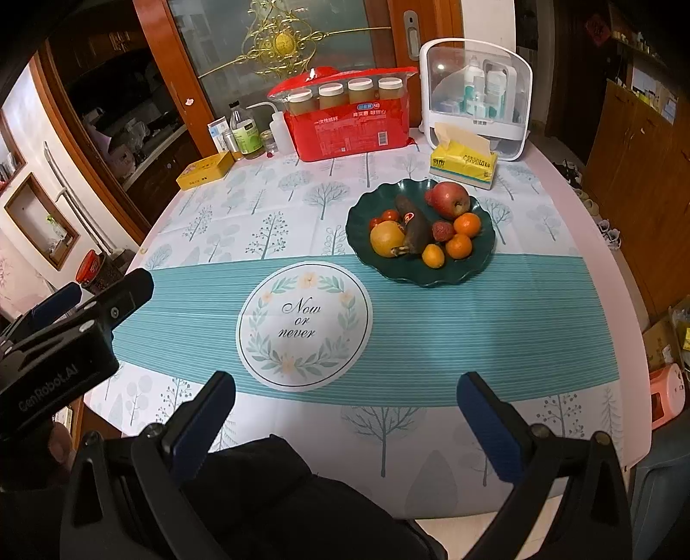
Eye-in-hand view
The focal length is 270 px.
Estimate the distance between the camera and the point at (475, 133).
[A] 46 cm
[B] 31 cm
[A] 46 cm
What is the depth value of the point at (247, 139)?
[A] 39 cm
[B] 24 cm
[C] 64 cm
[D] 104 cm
[C] 64 cm
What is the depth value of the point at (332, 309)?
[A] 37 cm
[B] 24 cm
[A] 37 cm
